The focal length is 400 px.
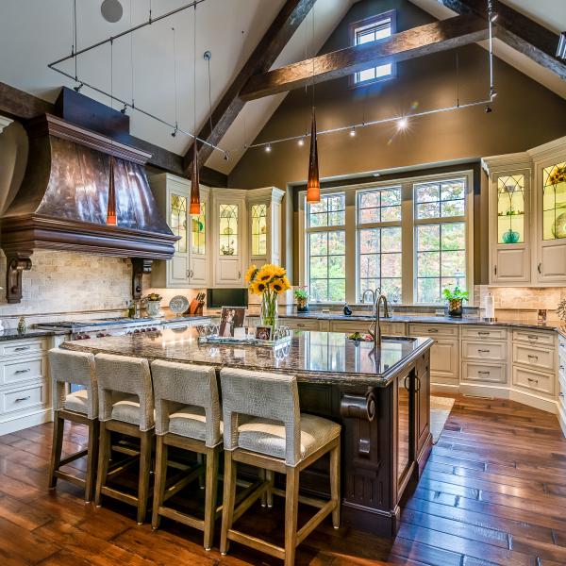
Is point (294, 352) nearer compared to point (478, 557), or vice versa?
point (478, 557)

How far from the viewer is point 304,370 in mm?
2096

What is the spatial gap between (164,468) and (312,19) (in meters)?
6.30

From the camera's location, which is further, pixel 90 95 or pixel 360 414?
pixel 90 95

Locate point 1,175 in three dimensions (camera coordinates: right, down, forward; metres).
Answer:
(-3.08, -1.17, 4.37)

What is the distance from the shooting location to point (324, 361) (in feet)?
7.59

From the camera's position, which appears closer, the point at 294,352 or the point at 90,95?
the point at 294,352

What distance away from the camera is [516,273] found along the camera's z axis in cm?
495

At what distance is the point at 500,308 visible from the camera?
544 cm

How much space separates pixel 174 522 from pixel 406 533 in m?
1.34

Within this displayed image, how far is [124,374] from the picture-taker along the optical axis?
2396 mm

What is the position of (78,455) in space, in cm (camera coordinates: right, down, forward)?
(-147, 124, 287)

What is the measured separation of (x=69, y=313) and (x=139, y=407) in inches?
126

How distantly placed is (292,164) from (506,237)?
356 cm

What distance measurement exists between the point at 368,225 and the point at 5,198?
4.95 m

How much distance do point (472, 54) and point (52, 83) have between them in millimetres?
5423

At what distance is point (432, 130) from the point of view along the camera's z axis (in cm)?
580

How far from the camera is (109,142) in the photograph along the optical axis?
5004 millimetres

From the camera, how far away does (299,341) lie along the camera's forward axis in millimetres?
3143

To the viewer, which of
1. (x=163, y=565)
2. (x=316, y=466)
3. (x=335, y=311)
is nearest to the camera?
(x=163, y=565)

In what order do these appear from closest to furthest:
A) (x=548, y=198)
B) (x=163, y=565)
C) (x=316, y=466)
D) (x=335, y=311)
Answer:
(x=163, y=565)
(x=316, y=466)
(x=548, y=198)
(x=335, y=311)

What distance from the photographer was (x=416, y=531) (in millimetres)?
2266

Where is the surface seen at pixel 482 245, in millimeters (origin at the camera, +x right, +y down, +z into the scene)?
(2840, -530, 5695)
